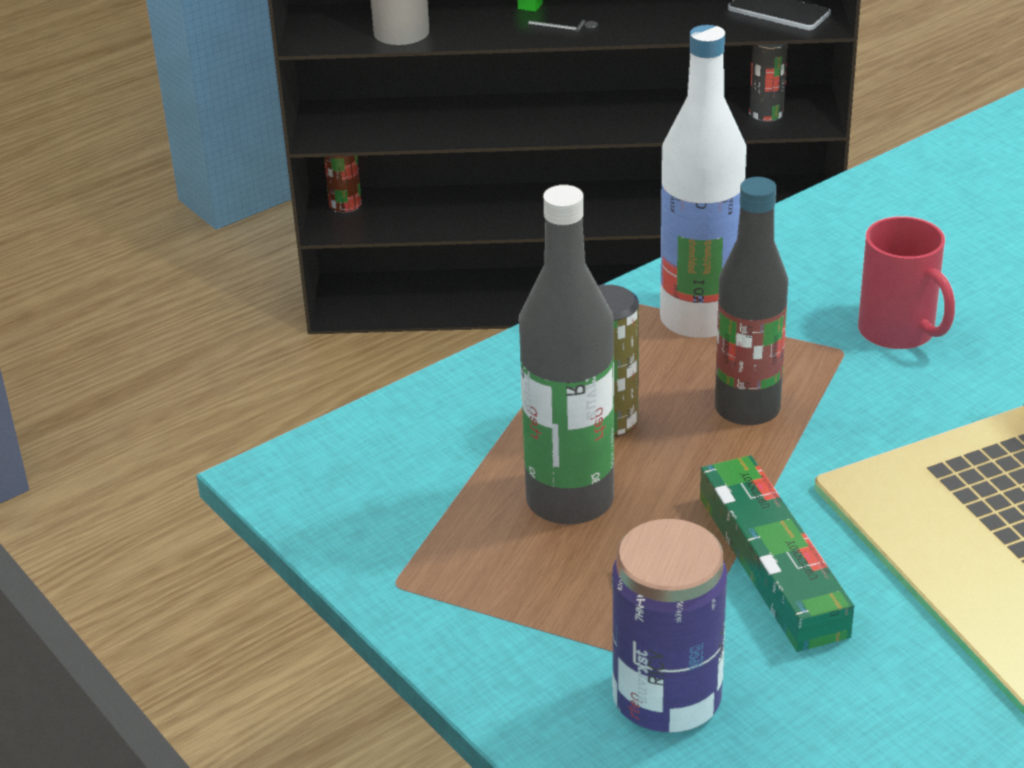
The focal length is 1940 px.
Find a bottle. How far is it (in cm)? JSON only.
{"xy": [752, 314], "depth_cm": 166.5}
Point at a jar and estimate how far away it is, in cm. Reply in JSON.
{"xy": [668, 625], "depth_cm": 137.2}
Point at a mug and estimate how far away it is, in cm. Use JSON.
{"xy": [903, 283], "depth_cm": 177.8}
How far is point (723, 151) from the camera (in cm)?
173.5
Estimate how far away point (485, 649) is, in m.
1.52
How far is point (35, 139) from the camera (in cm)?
375.6
